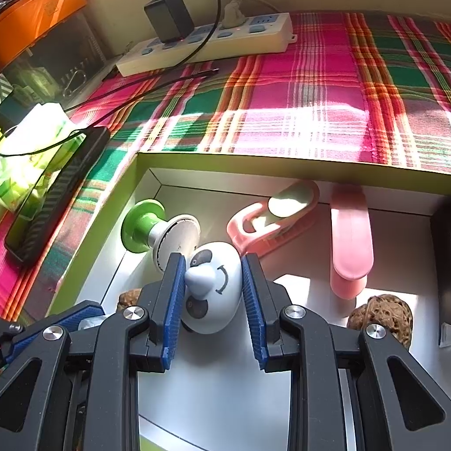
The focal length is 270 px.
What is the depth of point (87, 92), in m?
0.405
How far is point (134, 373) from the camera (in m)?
0.062
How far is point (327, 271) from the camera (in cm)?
11.8
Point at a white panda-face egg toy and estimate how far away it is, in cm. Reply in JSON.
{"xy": [213, 276], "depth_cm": 11.2}
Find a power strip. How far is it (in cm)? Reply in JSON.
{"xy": [267, 33], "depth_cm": 24.7}
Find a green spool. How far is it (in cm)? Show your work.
Location: (147, 213)
Edges: (128, 250), (154, 200)
Apparent size = sqrt((154 - 128)**2 + (250 - 200)**2) = 56 px
Actual size ~ 3.2 cm
Depth = focal length * actual size / apparent size = 270 * 3.2 / 56 = 15.4 cm
